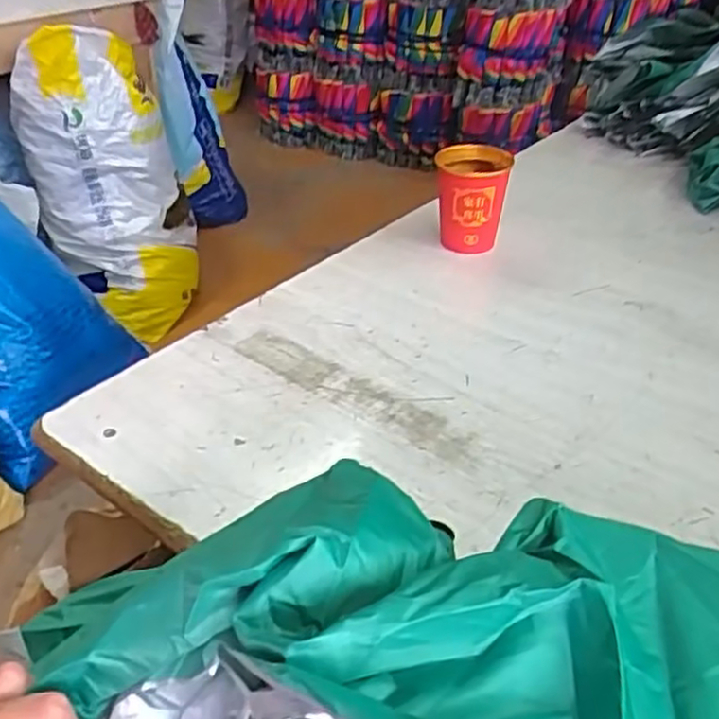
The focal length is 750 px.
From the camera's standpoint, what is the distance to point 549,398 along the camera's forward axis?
52.8 centimetres

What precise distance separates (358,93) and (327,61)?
0.15 metres

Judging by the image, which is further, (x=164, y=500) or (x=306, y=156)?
(x=306, y=156)

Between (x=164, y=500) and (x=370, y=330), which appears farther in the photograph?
(x=370, y=330)

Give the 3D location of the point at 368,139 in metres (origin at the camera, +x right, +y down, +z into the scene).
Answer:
(0.032, -0.785, 2.661)

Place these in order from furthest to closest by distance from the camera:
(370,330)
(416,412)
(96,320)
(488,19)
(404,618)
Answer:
(488,19), (96,320), (370,330), (416,412), (404,618)

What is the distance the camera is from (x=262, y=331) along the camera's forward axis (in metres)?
0.59

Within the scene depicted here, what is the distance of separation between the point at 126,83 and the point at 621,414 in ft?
4.98

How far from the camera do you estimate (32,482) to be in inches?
56.08

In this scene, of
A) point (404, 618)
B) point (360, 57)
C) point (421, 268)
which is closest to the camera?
point (404, 618)

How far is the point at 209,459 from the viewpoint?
1.571 ft

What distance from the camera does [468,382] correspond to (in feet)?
1.78

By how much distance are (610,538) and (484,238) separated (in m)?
0.41

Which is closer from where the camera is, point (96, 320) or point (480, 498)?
point (480, 498)

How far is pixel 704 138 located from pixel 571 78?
1.89 m

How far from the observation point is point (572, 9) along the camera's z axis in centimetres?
232.4

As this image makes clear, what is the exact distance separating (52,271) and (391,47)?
54.79 inches

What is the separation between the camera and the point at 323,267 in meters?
0.68

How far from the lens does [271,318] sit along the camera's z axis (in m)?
0.61

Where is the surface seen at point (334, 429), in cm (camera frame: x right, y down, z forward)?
(-1.7, 4.7, 50.1)

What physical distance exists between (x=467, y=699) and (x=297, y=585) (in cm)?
7.0

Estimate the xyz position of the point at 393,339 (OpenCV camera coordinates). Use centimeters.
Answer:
(2.7, -1.6, 58.9)

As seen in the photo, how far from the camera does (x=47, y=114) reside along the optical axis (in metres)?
1.65
